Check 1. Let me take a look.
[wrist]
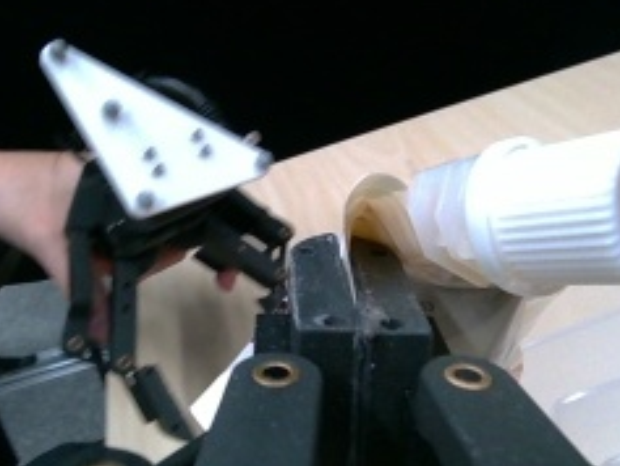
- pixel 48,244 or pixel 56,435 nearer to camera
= pixel 48,244
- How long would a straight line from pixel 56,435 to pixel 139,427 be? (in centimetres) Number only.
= 100
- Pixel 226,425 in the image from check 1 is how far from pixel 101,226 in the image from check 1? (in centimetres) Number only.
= 21
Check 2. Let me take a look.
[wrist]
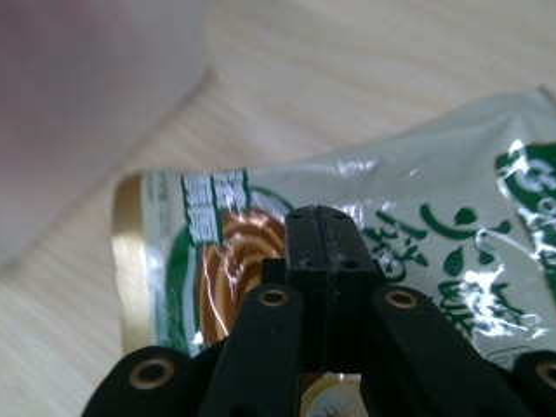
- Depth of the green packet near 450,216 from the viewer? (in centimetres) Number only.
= 12
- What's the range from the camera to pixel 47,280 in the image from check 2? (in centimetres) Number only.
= 13
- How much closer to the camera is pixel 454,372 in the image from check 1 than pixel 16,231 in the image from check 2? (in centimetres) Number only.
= 7
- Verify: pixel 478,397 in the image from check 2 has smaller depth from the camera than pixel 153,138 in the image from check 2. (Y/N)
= Y
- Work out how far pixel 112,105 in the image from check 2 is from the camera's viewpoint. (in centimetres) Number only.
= 16
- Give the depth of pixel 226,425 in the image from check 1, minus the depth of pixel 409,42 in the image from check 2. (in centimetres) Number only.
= -11
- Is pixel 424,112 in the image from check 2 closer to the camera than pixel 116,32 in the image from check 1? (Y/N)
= Y
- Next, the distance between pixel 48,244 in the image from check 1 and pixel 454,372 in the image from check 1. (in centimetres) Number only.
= 25
